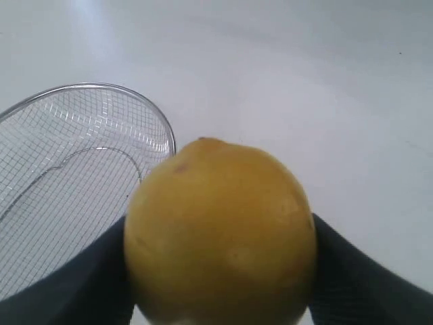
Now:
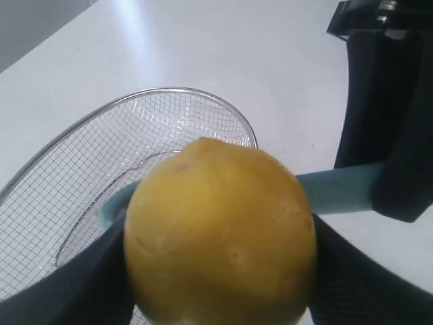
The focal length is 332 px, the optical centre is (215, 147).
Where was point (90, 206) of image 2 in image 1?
[8, 210]
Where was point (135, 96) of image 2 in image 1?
[48, 93]
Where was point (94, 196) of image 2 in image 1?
[12, 199]
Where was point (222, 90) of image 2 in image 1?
[150, 79]
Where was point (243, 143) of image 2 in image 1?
[160, 141]
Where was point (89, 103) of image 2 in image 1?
[9, 96]
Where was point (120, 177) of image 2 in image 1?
[40, 177]
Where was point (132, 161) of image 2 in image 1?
[54, 160]
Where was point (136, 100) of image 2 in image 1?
[48, 99]
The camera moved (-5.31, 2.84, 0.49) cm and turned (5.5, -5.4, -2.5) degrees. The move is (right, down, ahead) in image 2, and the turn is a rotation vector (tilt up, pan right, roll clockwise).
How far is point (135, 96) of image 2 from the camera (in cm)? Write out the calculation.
Same point in image 1: (48, 93)
Lens distortion: small
Corrected for the turn = (48, 93) rotated by (-5.5, 5.4, 2.5) degrees = (89, 121)
Shift in x = 89 − 135 = -46 px
Pixels from centre = 89 − 215 = -126 px
Depth = (focal length × move right − pixels from centre × move ahead) ÷ shift = (332 × (-5.31) − (-126) × 0.49) ÷ (-46) = (-1762.92 − (-61.74)) ÷ (-46) = -1701.18 ÷ (-46) = 37.0 cm
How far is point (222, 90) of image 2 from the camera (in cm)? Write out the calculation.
Same point in image 1: (150, 79)
Lens distortion: small
Corrected for the turn = (150, 79) rotated by (-5.5, 5.4, 2.5) degrees = (185, 110)
Shift in x = 185 − 222 = -37 px
Pixels from centre = 185 − 215 = -30 px
Depth = (focal length × move right − pixels from centre × move ahead) ÷ shift = (332 × (-5.31) − (-30) × 0.49) ÷ (-37) = (-1762.92 − (-14.7)) ÷ (-37) = -1748.22 ÷ (-37) = 47.2 cm
